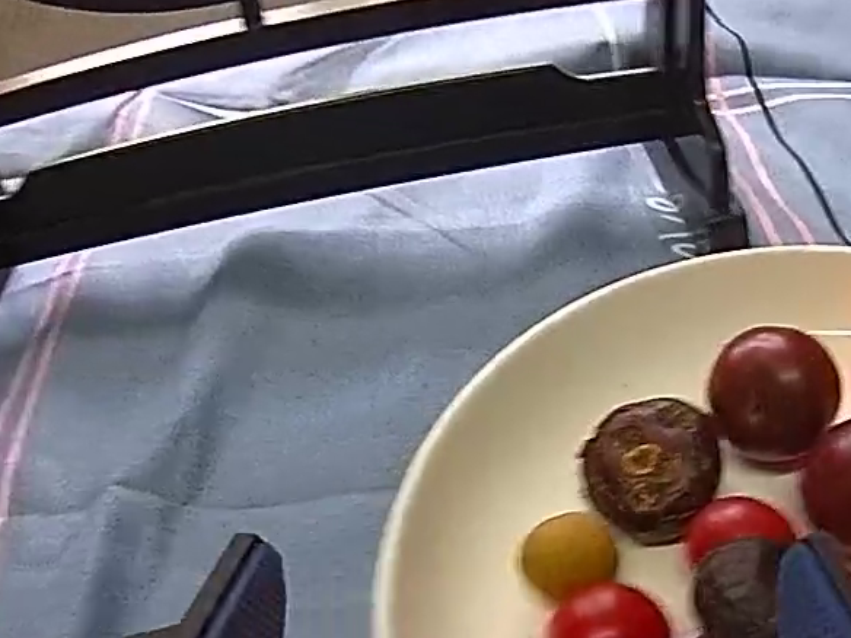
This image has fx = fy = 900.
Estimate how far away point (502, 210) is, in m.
0.400
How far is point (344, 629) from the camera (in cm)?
24.5
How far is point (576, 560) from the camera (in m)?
0.226
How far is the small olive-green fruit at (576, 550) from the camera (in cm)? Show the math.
Actual size: about 2.6 cm
Edge pixels: (522, 574), (613, 534)
Size in pixels = sqrt((613 - 522)^2 + (574 - 534)^2) = 99 px
Distance = focal length * actual size / size in pixels = 900 * 2.6 / 99 = 23.6 cm
